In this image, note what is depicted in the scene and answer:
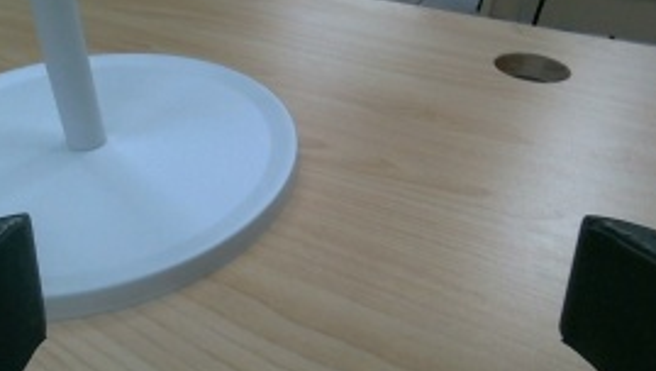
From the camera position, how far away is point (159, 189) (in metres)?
0.23

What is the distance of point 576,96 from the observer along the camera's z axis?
34.9cm

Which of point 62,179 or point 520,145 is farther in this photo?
point 520,145

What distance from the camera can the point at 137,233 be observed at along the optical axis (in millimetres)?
202

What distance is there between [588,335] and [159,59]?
30.2 cm

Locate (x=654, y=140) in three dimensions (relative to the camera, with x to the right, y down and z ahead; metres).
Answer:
(0.177, -0.024, 0.310)

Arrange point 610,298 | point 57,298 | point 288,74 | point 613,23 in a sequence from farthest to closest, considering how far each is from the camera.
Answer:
point 613,23 > point 288,74 > point 57,298 > point 610,298

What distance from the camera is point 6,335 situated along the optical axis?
7.5 centimetres

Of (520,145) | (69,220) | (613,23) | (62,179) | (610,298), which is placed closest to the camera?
(610,298)

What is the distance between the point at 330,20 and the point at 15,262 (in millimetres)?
392

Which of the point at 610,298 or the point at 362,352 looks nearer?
the point at 610,298

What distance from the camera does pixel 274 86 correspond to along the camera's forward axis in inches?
13.24

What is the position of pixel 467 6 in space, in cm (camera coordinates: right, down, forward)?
(63.4, -82.9, 258.5)

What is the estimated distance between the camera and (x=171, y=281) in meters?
0.19

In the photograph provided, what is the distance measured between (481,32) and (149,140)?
0.943 feet

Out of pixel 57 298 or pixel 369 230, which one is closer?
pixel 57 298

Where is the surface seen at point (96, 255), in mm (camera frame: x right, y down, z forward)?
(-88, 26, 192)

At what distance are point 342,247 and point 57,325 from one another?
0.11m

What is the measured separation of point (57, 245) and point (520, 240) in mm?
189

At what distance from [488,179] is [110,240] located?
0.584ft

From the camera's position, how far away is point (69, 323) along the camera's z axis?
0.18 m

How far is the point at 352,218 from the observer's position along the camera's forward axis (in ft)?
0.78

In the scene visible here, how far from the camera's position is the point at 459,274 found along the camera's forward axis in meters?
0.21
